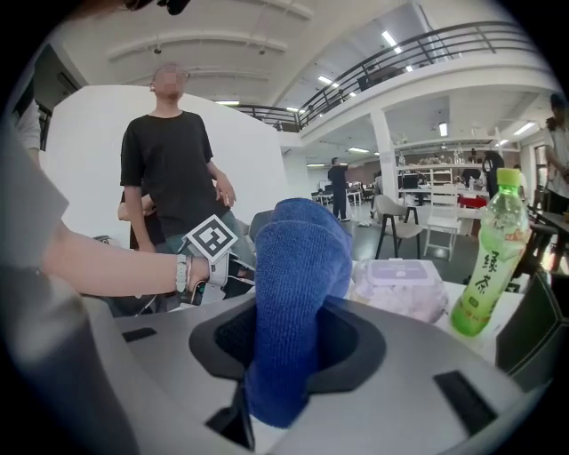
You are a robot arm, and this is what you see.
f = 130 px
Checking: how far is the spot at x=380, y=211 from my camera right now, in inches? I'd estimate 49 inches.
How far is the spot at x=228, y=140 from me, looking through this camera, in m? I'd estimate 1.49 metres.
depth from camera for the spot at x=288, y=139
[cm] Depth: 349 centimetres.
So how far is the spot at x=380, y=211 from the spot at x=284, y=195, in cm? It comes to 133 centimetres.
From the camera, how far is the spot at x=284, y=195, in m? 2.04 metres, roughly.
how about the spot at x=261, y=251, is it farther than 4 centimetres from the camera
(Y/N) Y
